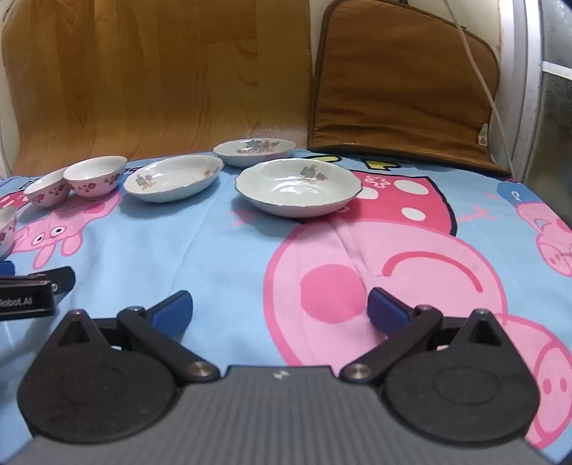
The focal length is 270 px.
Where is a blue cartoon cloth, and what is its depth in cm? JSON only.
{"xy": [457, 241], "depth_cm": 19.2}
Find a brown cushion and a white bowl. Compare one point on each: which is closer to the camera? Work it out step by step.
Brown cushion: at (398, 86), depth ≈ 37.8 cm
White bowl: at (292, 187), depth ≈ 27.6 cm
Depths: 27.6 < 37.8
Closer: white bowl
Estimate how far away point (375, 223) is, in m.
0.218
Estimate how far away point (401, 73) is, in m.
0.364
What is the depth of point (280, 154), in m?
0.325
